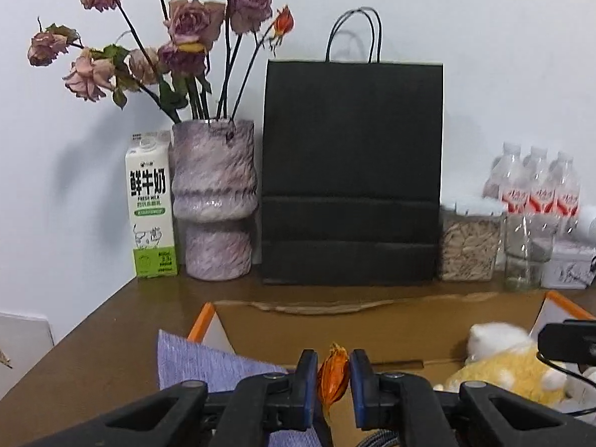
1. Moving the yellow-and-white plush toy the greatest distance sideways to touch a side border, which border, right or left, would it touch?
left
2. Suppose the right side of the image were blacked out. Would the yellow-and-white plush toy be hidden?
yes
3. To move the milk carton at x=150, y=205 away from the middle of the image, do I slide it right or left?
left
